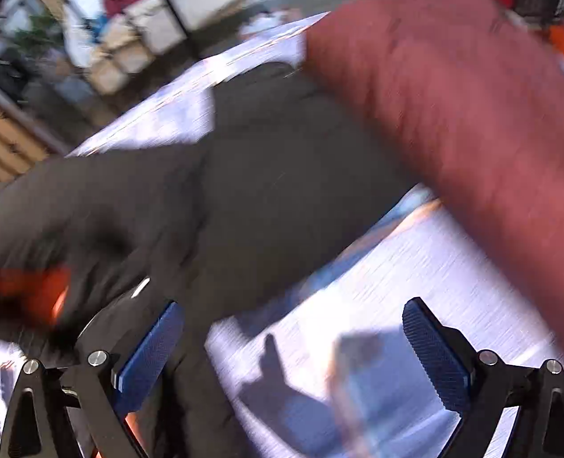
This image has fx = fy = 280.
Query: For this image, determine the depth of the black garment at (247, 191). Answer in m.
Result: 0.225 m
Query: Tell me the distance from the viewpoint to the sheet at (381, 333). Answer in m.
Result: 0.166 m
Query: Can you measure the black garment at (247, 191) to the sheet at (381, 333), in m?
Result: 0.152 m
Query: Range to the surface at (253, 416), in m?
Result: 0.159 m
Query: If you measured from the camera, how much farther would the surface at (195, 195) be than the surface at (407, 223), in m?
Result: 0.046 m
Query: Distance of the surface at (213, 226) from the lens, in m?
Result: 0.221 m
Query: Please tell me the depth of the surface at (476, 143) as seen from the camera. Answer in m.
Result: 0.146 m
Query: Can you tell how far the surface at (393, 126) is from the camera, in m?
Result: 0.209 m
